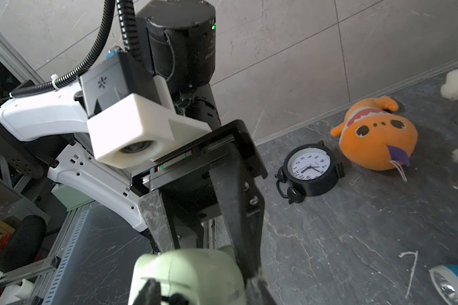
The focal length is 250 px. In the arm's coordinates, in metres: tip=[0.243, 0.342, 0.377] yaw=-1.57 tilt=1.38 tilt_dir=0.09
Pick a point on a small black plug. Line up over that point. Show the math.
Small black plug: at (178, 304)
Where the gripper would land: (211, 292)
Offset right in the image ≈ -0.011 m
Offset up in the image ≈ -0.004 m
Image right, in the arm's axes = (cos(yaw), sin(yaw)) = (cos(-1.57), sin(-1.57)) = (0.001, -1.000)
Image up, in the arm's axes = (-sin(yaw), cos(yaw)) = (1.000, 0.001)
Move = offset right × image right + offset up × image up = -0.011 × (0.001, -1.000) + (-0.004) × (1.000, 0.001) = (-0.004, 0.011) m
Target = tip + move = (0.243, 0.342) + (-0.004, 0.011) = (0.239, 0.353) m
Length of the move = √((-0.004)² + 0.011²) = 0.012 m
Lined up before moving (within 0.02 m)? 0.012 < 0.02, so yes
